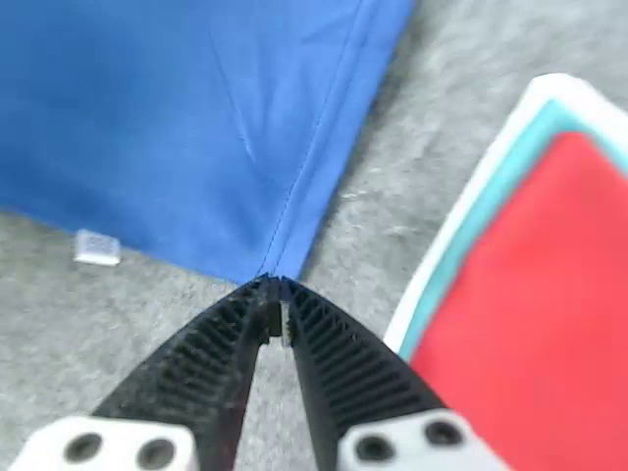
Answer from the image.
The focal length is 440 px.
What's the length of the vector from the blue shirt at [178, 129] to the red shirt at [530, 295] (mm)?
151 mm.
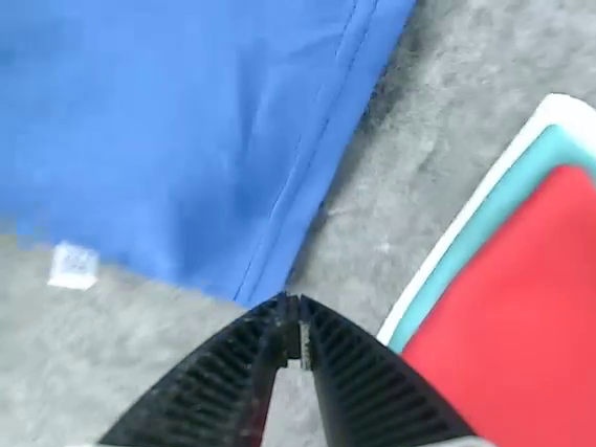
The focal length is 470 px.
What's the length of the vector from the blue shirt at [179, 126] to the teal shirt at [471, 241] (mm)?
120 mm.
